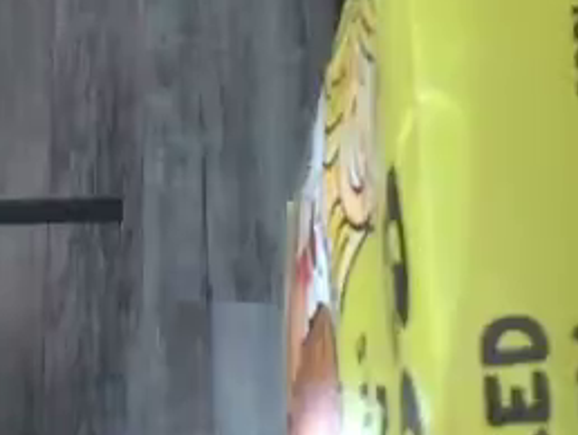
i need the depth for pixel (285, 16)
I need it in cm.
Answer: ~108.7 cm.
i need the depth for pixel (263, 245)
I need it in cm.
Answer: ~104.9 cm.
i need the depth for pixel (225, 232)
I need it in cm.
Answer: ~104.7 cm.
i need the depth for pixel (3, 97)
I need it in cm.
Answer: ~104.8 cm.
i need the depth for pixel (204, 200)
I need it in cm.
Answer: ~105.0 cm.
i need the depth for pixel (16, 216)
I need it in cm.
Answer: ~103.2 cm.
